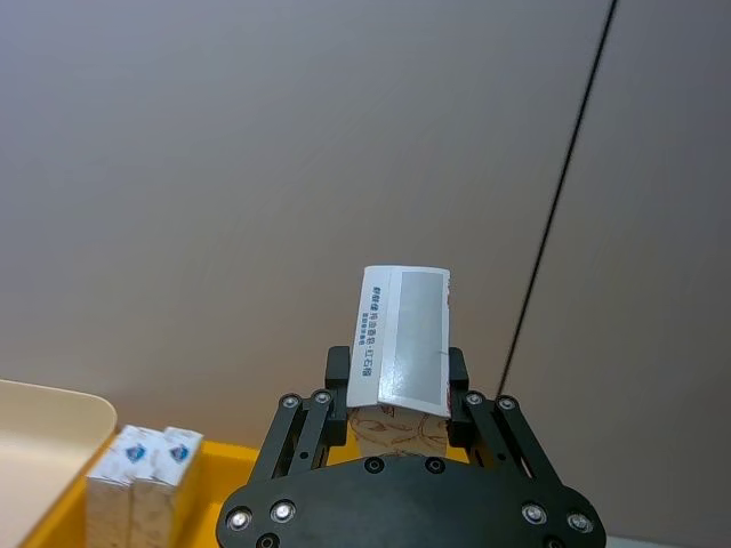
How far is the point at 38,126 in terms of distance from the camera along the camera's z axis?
36.7 cm

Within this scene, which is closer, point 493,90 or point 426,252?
point 493,90

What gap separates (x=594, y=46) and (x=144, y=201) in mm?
370

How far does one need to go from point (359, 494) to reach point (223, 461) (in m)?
0.375

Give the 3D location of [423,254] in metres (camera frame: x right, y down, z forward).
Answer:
(0.047, -0.017, 0.382)

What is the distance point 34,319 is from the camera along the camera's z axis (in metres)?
0.443

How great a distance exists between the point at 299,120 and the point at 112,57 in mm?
151

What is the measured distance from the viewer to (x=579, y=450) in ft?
1.479

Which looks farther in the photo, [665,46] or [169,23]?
[169,23]

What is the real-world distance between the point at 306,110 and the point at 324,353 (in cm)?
22.0

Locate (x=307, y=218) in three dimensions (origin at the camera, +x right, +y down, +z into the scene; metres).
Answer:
(-0.050, -0.047, 0.379)

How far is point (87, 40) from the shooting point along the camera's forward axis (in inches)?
13.29

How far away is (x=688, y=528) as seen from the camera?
0.476 meters

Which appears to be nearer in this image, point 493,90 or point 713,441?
point 493,90

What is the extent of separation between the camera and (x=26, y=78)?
13.87 inches

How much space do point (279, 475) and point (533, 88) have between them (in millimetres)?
310

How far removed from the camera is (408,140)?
0.347 meters

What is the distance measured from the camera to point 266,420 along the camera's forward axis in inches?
18.52

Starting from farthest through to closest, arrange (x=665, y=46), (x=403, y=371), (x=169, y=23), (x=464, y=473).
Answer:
1. (x=169, y=23)
2. (x=665, y=46)
3. (x=403, y=371)
4. (x=464, y=473)

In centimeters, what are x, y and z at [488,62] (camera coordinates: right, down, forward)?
(8.6, -15.2, 31.9)

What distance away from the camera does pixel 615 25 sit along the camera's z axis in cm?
30.2

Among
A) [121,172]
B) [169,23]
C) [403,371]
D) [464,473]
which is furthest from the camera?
[121,172]

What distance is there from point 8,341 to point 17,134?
0.720 feet
